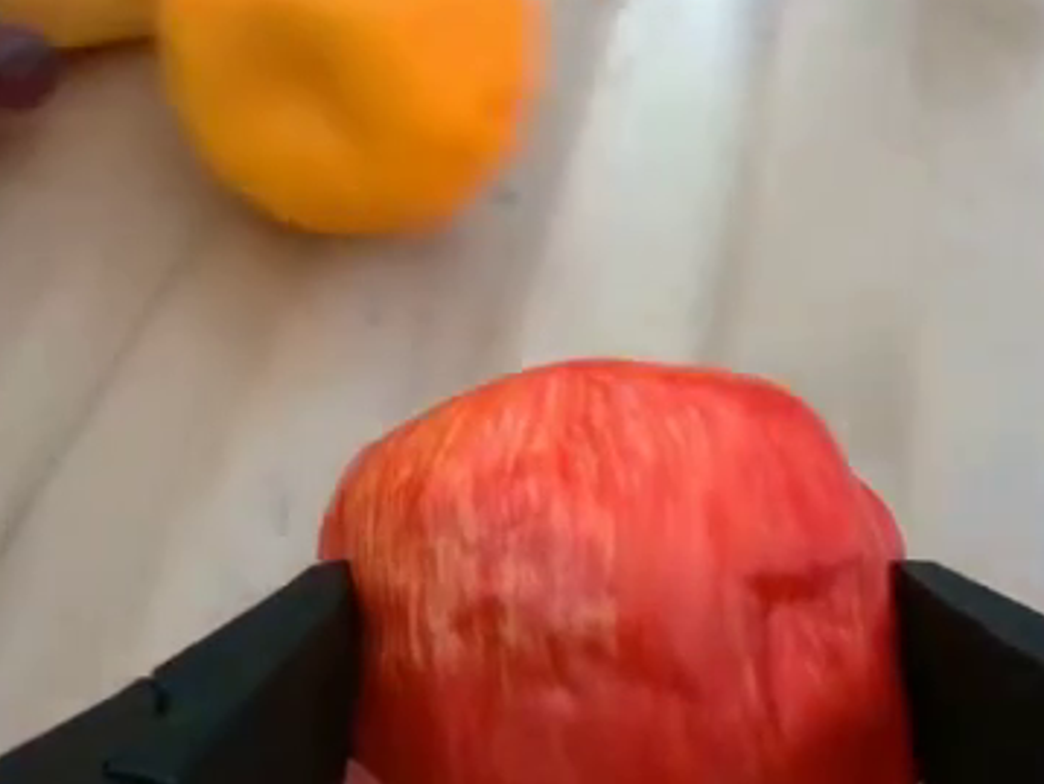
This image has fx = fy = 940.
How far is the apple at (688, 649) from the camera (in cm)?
9.5
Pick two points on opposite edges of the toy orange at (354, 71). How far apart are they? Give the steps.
True span ≈ 7.1 cm
Edges: (164, 71), (538, 71)
Span in pixels = 538 - 164 = 374 px
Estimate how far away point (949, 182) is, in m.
0.268
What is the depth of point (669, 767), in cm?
8.3
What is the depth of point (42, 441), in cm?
16.4
